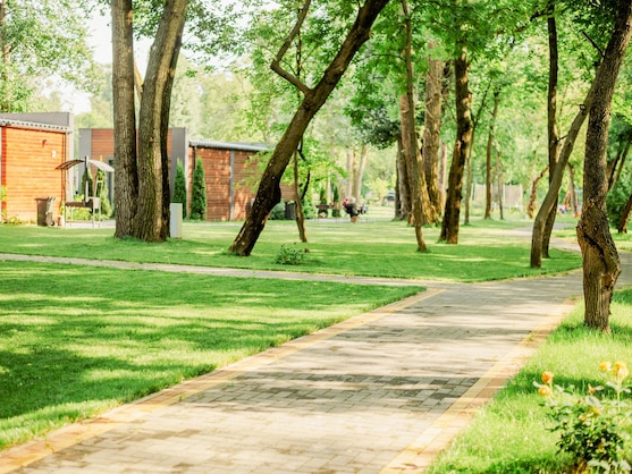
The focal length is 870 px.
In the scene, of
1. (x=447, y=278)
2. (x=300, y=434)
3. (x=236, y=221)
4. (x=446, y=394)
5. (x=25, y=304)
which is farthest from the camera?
(x=236, y=221)

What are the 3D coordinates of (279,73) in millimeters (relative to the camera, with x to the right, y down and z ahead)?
(-809, -3651, 19337)

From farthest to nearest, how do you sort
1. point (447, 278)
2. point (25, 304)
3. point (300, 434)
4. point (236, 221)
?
point (236, 221)
point (447, 278)
point (25, 304)
point (300, 434)

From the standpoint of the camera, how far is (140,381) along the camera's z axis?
6788 millimetres

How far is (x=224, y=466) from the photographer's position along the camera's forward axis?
4.80 meters

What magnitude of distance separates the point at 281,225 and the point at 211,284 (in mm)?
25848

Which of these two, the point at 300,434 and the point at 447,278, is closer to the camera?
the point at 300,434

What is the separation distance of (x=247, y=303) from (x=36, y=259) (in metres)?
7.05

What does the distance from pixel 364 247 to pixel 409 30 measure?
6.32 meters

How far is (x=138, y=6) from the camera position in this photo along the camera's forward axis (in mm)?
25809

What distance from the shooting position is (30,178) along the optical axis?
110ft

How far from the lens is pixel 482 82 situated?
130ft

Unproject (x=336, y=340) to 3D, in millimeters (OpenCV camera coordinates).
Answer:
(212, 1078, 9026)

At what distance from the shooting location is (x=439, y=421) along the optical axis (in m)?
5.83

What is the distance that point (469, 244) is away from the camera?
26641 mm

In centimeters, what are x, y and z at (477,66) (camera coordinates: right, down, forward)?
(693, -734, 3741)

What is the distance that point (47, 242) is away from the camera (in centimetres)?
2195

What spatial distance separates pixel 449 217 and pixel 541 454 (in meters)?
21.4

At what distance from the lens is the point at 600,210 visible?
31.0ft

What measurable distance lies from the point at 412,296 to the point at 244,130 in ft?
53.1

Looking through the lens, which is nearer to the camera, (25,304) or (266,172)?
(25,304)

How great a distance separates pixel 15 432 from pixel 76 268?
1069cm

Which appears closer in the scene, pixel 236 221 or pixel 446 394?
pixel 446 394
